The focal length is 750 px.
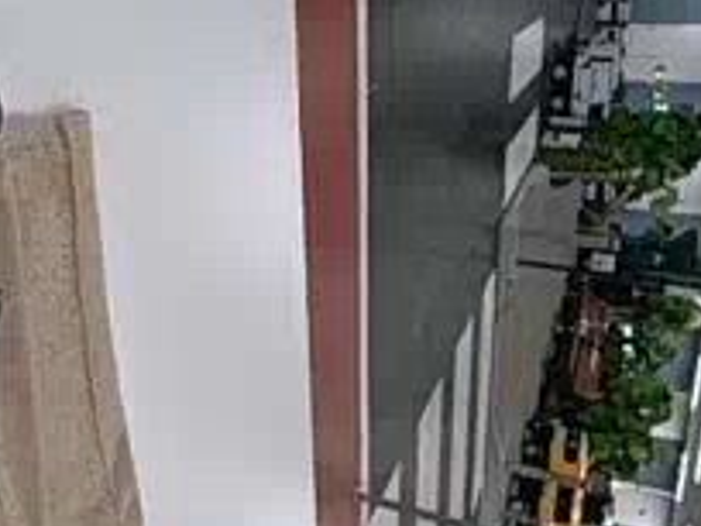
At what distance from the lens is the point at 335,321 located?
10.138ft

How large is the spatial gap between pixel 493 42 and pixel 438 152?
5.098 feet

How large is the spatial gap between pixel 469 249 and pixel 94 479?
17.452ft

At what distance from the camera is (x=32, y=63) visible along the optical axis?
0.228 m

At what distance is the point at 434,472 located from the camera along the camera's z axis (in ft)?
17.077

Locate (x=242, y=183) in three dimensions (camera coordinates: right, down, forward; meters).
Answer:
(-0.055, -0.040, 0.368)

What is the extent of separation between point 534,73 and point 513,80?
3.810ft

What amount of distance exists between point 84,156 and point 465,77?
4.759 metres

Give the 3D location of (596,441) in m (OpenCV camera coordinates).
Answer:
(3.127, 2.296, 10.271)

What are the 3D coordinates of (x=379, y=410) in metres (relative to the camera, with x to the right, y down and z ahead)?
(0.130, 0.734, 3.833)

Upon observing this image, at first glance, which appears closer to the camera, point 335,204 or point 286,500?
point 286,500

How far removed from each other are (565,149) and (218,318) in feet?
28.613

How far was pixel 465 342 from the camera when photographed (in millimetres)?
5768

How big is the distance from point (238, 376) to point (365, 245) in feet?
9.695

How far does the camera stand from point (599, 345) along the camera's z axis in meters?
12.907

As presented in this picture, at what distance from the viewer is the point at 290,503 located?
0.485m

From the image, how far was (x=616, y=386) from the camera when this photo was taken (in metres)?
11.336

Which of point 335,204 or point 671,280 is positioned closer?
point 335,204

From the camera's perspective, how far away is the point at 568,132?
29.885 feet

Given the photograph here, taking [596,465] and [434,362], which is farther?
[596,465]

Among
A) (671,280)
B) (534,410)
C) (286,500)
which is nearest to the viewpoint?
(286,500)

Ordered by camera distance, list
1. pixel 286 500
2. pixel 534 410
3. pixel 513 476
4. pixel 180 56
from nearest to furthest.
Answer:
pixel 180 56, pixel 286 500, pixel 513 476, pixel 534 410

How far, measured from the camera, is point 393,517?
4.238 m
